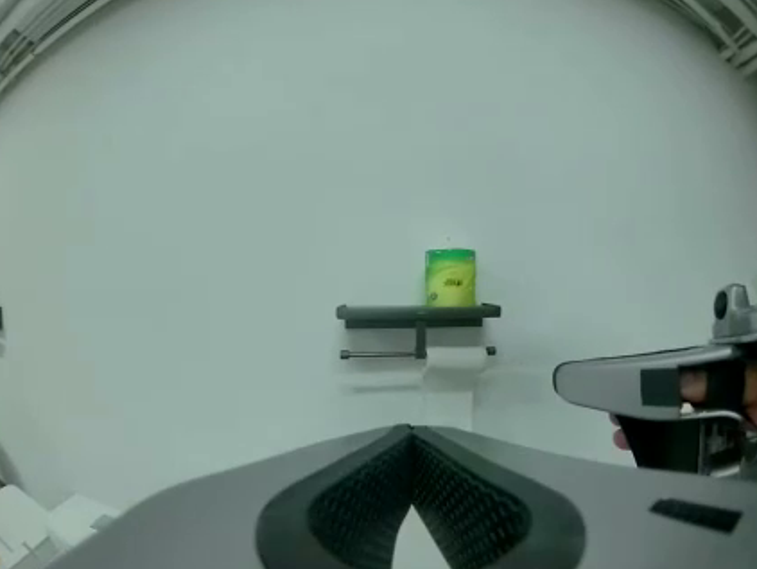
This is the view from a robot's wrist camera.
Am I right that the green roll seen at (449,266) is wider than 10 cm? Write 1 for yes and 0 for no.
0
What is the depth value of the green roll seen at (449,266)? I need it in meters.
0.464 m
